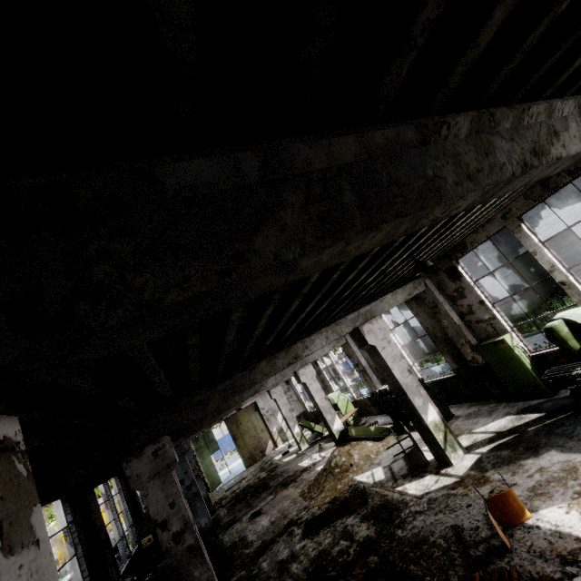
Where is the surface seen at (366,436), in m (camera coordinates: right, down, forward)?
(2.92, 5.60, 11.17)

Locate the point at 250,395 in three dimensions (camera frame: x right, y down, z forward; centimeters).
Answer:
(-170, 441, 1222)

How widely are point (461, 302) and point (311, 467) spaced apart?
971cm

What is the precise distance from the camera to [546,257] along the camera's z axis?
22.0 ft

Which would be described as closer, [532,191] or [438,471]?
[532,191]

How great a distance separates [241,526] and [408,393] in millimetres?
8922

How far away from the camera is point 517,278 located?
1766cm

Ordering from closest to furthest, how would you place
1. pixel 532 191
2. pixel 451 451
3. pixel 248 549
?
1. pixel 532 191
2. pixel 451 451
3. pixel 248 549

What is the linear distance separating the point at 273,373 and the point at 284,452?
570 inches

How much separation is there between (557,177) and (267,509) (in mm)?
13657

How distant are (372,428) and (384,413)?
3571mm

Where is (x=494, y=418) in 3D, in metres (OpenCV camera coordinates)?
(5.63, 3.52, 8.02)

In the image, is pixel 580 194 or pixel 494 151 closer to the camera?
pixel 494 151

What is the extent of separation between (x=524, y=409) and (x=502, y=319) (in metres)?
2.38

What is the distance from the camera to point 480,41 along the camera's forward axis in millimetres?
1475

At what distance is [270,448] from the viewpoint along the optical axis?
2270 cm

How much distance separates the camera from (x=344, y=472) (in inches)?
390

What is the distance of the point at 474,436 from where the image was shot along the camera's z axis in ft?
25.3

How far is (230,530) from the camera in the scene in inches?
449

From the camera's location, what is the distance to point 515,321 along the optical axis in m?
16.5

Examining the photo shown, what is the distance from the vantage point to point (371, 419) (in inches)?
587

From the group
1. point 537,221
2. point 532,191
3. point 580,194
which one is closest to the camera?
point 532,191

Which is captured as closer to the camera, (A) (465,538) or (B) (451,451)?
(A) (465,538)
